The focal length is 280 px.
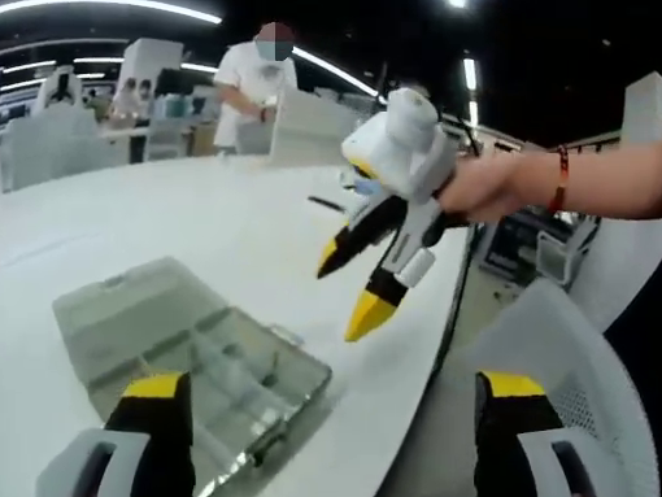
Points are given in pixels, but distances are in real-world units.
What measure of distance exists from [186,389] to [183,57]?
17.335 ft

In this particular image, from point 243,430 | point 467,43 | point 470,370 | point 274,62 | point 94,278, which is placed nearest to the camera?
point 243,430

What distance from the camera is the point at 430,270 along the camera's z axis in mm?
529

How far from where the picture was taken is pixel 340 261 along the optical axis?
286mm

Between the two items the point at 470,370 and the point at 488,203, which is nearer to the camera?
the point at 488,203

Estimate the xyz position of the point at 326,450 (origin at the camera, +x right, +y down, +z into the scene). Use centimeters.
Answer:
(-0.4, 16.0, 17.6)

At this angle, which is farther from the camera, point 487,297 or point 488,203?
point 487,297

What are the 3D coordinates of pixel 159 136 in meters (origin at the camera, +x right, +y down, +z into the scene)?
(-1.860, -1.227, 2.391)

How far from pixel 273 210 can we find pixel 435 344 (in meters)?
0.476

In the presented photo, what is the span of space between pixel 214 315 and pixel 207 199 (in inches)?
19.16

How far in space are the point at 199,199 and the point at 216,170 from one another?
0.376 metres

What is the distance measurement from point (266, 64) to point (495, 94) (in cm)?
435.4

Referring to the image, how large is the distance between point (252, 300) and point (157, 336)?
0.474 feet

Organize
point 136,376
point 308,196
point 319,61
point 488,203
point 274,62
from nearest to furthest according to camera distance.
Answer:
point 136,376 < point 488,203 < point 308,196 < point 274,62 < point 319,61

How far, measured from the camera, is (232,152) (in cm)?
145.5

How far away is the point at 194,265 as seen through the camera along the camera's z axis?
37.0 cm

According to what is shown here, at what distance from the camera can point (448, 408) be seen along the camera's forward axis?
215 mm

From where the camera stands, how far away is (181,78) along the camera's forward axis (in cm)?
284.5

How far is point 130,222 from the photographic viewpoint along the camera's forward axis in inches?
17.27

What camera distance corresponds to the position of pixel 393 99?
17.6 centimetres

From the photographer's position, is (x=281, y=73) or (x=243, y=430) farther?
(x=281, y=73)

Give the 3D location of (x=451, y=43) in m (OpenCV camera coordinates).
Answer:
(1.682, -2.902, 2.801)

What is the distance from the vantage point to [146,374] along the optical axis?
16.1cm
